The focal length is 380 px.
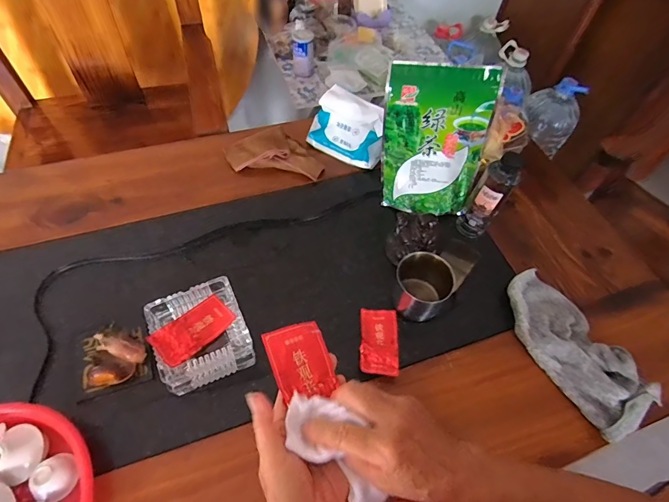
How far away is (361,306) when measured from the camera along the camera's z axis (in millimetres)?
641

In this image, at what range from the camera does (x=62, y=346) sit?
57.2 cm

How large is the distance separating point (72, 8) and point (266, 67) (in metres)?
0.74

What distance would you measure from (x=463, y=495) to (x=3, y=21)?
68.48 inches

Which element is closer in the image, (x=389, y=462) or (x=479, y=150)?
(x=389, y=462)

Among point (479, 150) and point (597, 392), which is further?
point (479, 150)

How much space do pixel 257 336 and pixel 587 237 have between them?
61.9 cm

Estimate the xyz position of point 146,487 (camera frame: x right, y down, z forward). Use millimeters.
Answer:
(-233, 292, 474)

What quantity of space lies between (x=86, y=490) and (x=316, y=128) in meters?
0.68

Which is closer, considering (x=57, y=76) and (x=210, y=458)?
(x=210, y=458)

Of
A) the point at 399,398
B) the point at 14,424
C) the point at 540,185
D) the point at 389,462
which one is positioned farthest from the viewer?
the point at 540,185

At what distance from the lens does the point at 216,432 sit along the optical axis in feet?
1.70

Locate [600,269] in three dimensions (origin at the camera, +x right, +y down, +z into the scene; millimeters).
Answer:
(471, 33, 678)

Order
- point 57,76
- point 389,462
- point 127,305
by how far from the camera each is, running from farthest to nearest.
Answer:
1. point 57,76
2. point 127,305
3. point 389,462

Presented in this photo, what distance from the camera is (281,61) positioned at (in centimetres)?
127.9

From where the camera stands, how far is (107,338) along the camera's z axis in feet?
1.76

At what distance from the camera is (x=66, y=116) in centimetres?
147.8

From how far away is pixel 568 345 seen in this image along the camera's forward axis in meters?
0.57

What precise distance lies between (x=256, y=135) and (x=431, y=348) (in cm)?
53.8

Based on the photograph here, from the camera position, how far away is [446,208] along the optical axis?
0.71 metres

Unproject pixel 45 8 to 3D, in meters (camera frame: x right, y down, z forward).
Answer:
(-0.808, -0.679, 1.074)

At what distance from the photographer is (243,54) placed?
4.870ft

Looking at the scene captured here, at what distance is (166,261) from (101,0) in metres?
0.94
